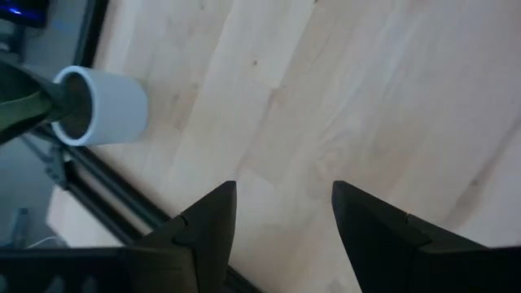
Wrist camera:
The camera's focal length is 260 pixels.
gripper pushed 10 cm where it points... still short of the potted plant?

Yes

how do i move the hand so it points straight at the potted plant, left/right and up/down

Left: 20.2 cm / up: 0.4 cm

